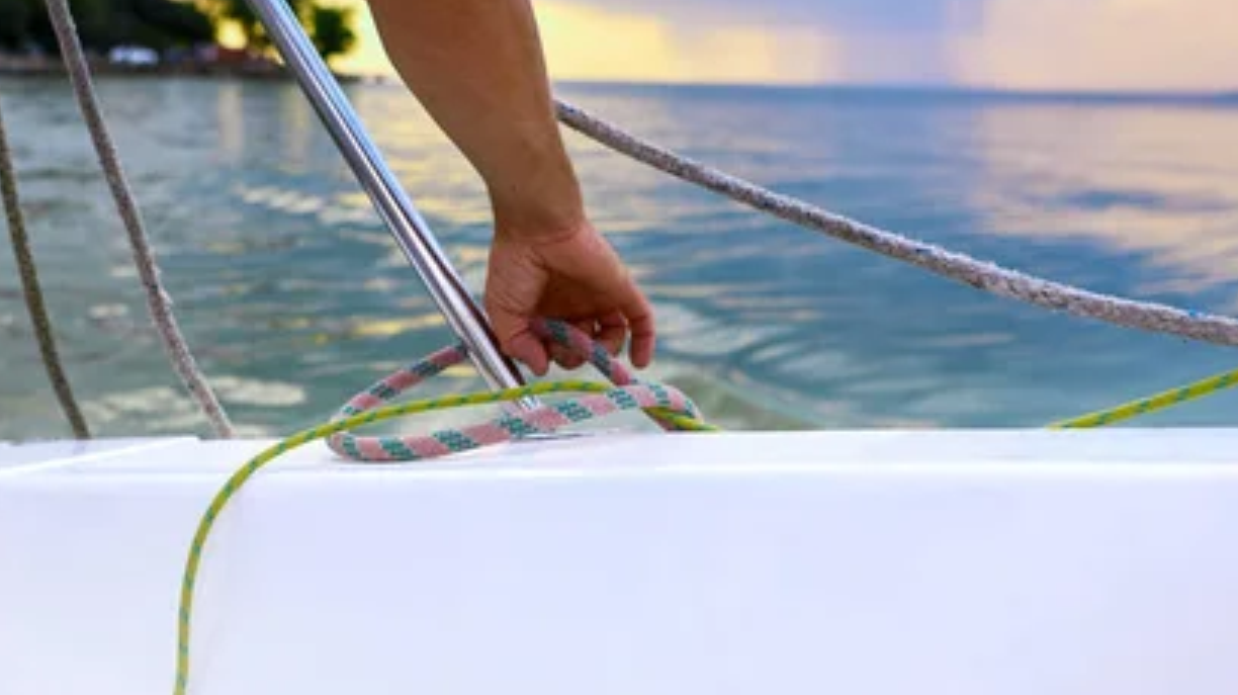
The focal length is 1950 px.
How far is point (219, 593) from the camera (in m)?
0.96
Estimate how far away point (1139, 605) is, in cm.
76.3
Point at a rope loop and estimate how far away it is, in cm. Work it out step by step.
Pixel: (511, 423)
Endpoints: (329, 438), (678, 389)
Apparent size = √((678 - 329)² + (438 - 389)²) = 352 px
True size ≈ 17.7 cm
Depth = focal length × true size / apparent size = 1950 × 17.7 / 352 = 98.1 cm
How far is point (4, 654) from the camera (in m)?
1.06
